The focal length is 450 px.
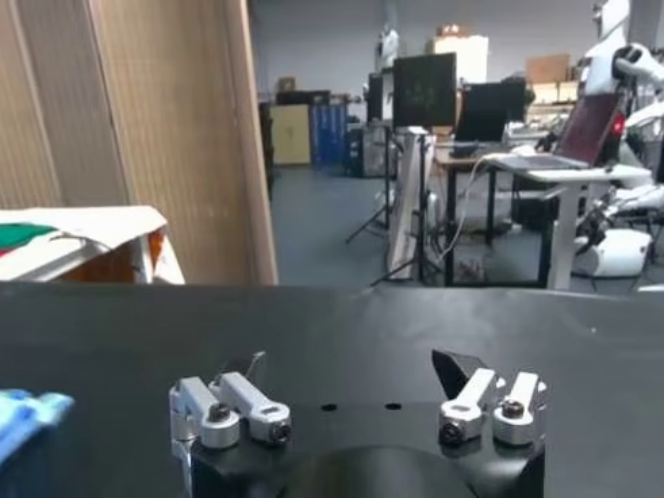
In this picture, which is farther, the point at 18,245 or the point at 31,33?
the point at 31,33

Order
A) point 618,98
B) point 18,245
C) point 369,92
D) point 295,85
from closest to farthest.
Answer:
1. point 18,245
2. point 618,98
3. point 369,92
4. point 295,85

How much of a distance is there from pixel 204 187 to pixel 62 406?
5.478 feet

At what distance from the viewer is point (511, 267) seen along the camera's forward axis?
9.507 ft

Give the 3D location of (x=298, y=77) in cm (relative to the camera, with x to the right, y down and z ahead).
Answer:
(-50.2, -254.8, 667.0)

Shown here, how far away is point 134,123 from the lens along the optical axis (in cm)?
180.1

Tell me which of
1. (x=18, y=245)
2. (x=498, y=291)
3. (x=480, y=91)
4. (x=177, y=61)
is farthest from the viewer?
(x=480, y=91)

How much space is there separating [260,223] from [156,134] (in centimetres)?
60.5

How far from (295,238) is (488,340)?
3309 mm

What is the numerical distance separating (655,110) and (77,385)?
2.541 metres

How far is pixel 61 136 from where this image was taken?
6.602 ft

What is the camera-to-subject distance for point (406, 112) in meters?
2.173

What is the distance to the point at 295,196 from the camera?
17.521ft

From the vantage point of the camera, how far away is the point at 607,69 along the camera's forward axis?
2380 millimetres

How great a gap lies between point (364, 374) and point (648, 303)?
0.377 meters

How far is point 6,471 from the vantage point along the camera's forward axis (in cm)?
33.8

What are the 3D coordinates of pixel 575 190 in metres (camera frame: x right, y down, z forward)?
(0.840, -0.202, 1.532)

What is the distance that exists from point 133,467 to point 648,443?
39.6 centimetres

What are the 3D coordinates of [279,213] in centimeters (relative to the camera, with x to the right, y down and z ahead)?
(-54.2, -36.8, 460.1)

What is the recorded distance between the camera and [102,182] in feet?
6.383

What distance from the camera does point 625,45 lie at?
2.353 m

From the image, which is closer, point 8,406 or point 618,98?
point 8,406

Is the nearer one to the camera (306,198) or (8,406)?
(8,406)
